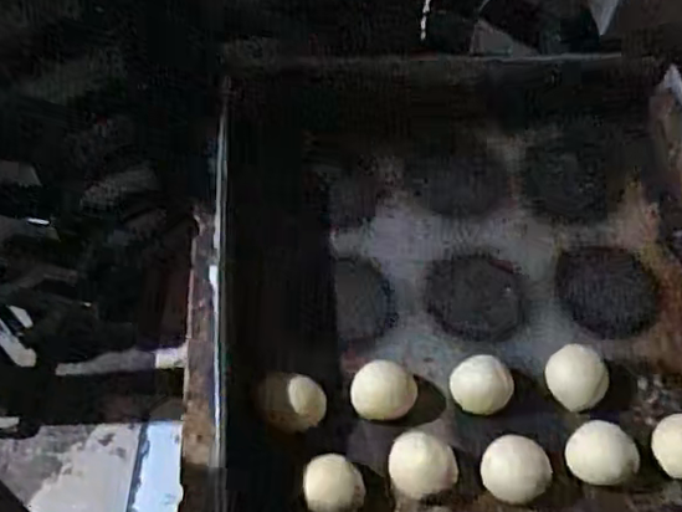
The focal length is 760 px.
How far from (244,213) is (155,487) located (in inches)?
40.04

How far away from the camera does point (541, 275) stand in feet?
2.183

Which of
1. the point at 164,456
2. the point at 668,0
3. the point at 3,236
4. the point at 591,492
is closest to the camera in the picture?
the point at 591,492

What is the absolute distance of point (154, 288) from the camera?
149.1 cm

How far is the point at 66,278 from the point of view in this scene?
1.451 metres

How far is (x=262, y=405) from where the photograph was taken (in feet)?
1.853

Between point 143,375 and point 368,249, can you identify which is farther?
point 143,375

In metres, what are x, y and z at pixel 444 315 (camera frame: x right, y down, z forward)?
(0.087, 0.050, 0.642)

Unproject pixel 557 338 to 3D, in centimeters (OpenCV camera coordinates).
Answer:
(17.9, 6.8, 62.7)

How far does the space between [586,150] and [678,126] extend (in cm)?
8.8

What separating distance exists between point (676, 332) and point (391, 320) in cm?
23.6

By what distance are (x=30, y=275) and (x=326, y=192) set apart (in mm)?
941

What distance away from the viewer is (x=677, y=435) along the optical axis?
56.5 centimetres

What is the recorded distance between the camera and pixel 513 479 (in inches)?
21.43

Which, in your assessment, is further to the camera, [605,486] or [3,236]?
[3,236]

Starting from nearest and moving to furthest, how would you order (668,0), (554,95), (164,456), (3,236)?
(668,0), (554,95), (3,236), (164,456)

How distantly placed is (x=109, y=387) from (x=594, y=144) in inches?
49.66

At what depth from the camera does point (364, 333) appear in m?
0.639

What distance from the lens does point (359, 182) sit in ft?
2.284

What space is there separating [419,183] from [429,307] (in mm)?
122

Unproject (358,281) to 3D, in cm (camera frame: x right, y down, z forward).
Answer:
(1.5, 2.2, 66.0)

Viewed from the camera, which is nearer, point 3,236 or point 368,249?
point 368,249

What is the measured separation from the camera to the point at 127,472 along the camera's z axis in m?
1.523
